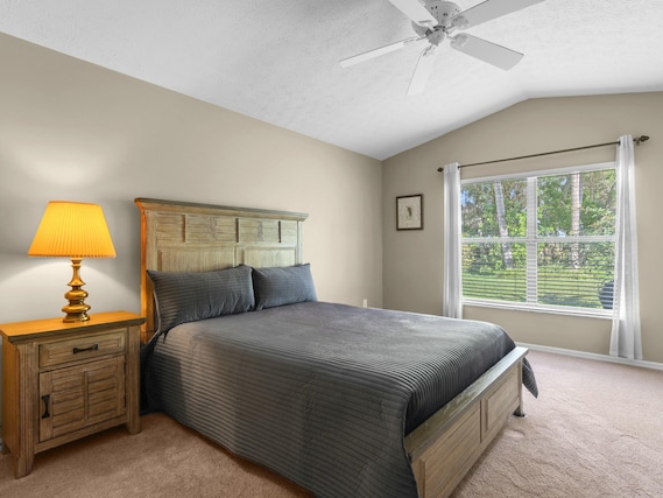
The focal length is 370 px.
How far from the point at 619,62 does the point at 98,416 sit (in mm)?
4594

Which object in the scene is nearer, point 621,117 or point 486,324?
point 486,324

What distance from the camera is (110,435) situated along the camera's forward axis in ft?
7.44

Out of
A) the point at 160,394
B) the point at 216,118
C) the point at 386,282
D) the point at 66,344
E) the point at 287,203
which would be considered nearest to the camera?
the point at 66,344

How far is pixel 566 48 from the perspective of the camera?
115 inches

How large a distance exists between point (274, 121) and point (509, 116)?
2.69 m

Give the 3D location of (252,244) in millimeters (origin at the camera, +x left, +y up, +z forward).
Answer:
(758, 45, 3508)

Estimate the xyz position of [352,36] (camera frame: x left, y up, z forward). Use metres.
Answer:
(-0.15, 1.54, 2.65)

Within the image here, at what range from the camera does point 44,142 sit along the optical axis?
2.34 m

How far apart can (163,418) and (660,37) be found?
4413mm

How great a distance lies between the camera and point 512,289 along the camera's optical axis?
4.32 metres

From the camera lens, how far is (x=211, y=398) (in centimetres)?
209

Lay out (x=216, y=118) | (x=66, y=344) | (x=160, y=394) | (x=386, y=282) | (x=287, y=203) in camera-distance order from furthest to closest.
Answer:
(x=386, y=282) → (x=287, y=203) → (x=216, y=118) → (x=160, y=394) → (x=66, y=344)

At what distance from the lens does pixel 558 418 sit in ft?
8.10

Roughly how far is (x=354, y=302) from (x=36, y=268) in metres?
3.38

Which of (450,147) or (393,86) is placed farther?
(450,147)

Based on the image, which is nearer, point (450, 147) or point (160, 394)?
point (160, 394)

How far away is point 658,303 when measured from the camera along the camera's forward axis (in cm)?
341

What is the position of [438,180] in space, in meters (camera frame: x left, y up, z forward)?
(-1.39, 0.89, 4.72)

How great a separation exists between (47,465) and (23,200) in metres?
1.54

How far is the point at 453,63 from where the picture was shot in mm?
3178

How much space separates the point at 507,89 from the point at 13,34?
13.3ft

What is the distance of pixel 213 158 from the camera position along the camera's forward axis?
3.28 meters
